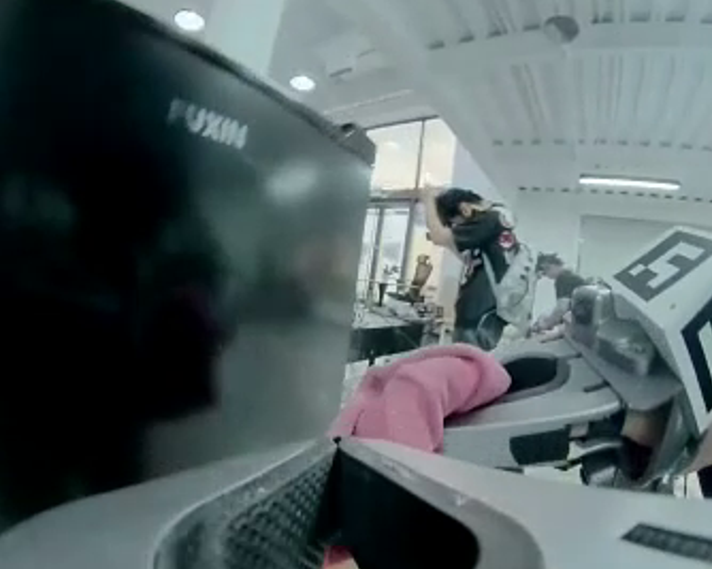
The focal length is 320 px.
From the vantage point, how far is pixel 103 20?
108 millimetres

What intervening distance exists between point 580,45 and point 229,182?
2.558 m

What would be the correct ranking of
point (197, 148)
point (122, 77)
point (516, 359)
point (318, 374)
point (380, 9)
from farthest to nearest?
point (380, 9) > point (318, 374) > point (516, 359) > point (197, 148) > point (122, 77)

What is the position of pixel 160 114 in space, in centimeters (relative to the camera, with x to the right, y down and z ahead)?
(-10.7, -9.6, 14.8)

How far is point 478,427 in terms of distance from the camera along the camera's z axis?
0.147 m

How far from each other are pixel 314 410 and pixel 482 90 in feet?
10.936

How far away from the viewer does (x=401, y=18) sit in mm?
1842

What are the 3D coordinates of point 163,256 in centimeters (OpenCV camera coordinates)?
(-11.3, -1.6, 17.0)

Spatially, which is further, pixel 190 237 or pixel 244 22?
pixel 244 22

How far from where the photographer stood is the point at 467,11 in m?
1.770

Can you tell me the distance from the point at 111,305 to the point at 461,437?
0.645ft

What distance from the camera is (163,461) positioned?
0.186 meters

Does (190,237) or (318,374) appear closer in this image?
(190,237)

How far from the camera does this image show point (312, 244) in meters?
0.277

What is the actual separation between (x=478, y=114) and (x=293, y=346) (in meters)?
3.683

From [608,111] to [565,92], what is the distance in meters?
0.536

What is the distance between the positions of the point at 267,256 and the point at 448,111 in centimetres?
318.9

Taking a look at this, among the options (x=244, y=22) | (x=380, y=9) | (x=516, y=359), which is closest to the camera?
(x=516, y=359)

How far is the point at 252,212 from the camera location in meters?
0.218

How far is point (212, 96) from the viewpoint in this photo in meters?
0.171

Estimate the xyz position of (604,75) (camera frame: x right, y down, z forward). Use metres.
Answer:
(2.044, -1.674, 2.004)

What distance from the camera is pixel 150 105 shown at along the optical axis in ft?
0.467
